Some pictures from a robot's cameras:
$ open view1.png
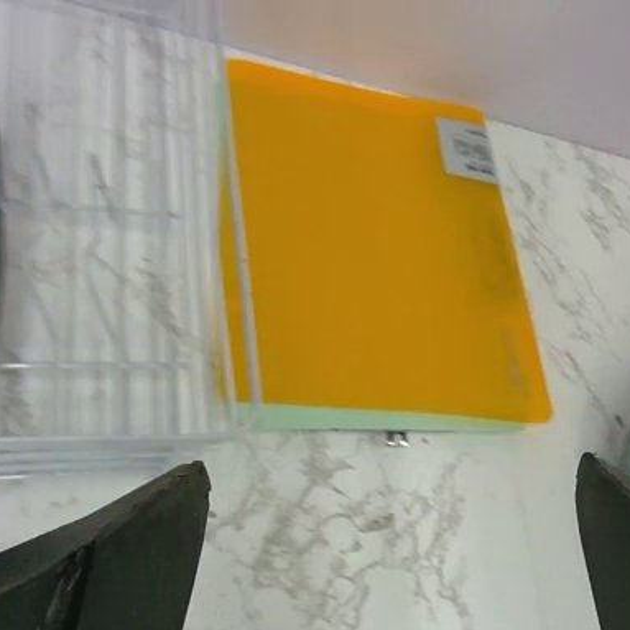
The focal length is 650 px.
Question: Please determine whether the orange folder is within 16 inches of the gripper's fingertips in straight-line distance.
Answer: yes

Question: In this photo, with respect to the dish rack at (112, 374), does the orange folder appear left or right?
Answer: right

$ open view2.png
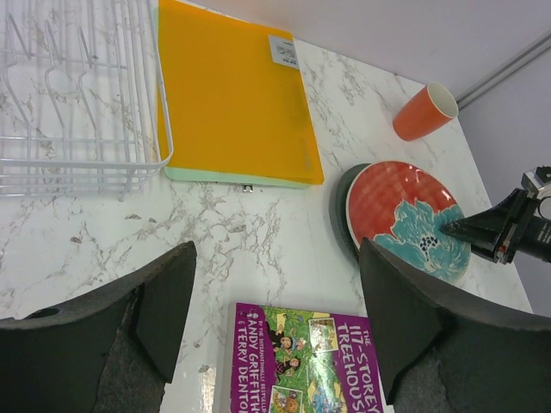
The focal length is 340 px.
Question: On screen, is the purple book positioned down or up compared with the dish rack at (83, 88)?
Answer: down

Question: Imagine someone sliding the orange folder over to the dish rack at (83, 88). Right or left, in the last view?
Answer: left

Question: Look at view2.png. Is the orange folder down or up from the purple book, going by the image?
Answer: up

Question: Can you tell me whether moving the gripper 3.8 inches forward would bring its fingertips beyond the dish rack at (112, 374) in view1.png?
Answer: no

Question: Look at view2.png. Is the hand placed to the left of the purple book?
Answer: yes

